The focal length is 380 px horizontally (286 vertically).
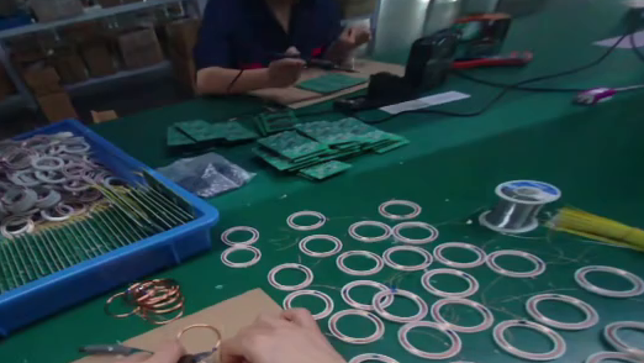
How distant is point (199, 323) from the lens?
35.1 centimetres

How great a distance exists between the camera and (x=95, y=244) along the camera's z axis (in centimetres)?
40.4

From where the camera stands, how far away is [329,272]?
0.443 m

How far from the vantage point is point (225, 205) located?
59.8 centimetres

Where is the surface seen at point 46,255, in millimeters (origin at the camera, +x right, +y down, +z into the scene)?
(-313, 98, 375)

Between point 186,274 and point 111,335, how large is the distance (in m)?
0.133

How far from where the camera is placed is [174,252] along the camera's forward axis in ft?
1.404

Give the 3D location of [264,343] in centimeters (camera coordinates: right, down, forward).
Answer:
(-3.7, 15.6, 26.3)

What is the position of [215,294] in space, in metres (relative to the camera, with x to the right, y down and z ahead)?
(-0.114, 0.161, 0.402)

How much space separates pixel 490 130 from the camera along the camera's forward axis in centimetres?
83.5

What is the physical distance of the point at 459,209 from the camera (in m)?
0.579

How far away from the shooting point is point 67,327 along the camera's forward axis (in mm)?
338

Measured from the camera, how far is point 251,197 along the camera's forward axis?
61.6cm
